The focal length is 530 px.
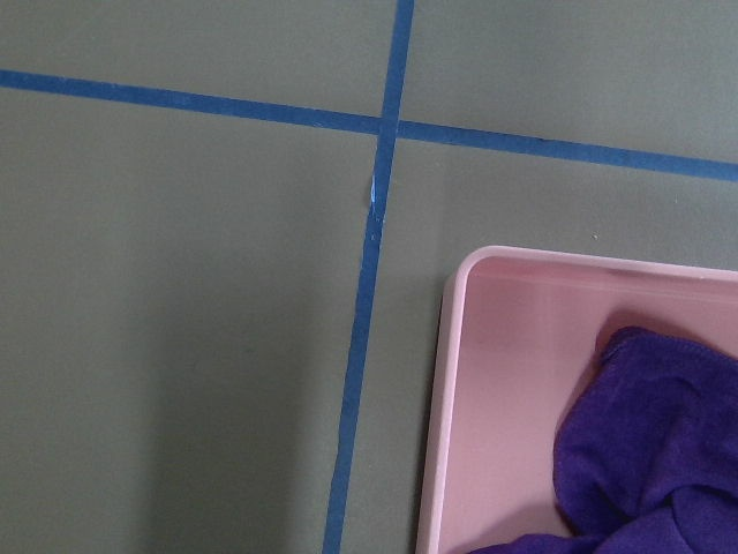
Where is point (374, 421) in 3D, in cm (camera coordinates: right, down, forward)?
(0.2, 8.5, 30.9)

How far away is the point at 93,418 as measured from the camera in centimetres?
31.1

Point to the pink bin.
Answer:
[461, 381]

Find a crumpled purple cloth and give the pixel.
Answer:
[646,450]

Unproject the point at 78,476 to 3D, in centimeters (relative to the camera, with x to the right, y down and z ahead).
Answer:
(-17.0, 11.7, 31.1)

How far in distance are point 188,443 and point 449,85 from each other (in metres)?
0.26

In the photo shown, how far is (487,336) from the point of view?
12.05 inches

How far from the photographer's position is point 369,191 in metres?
0.31

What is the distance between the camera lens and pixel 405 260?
308mm

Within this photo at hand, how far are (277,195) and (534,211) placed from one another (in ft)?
0.49

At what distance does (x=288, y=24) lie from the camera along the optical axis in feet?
1.01

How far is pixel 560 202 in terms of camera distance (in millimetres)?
307

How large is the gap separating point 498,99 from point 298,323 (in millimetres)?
173

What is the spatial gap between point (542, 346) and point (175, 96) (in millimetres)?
256

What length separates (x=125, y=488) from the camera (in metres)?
0.31

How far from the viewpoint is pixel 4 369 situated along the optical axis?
0.31 metres
